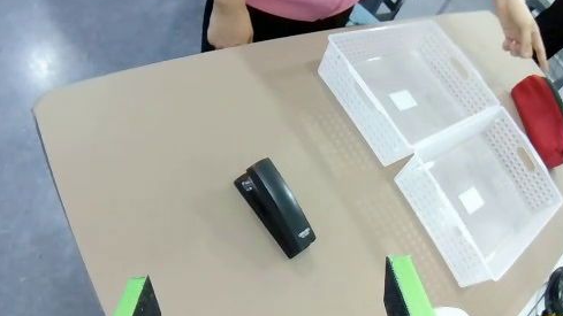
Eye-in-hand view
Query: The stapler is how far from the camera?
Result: Approximately 46.6 centimeters.
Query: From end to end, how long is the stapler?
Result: Approximately 11.2 centimeters.
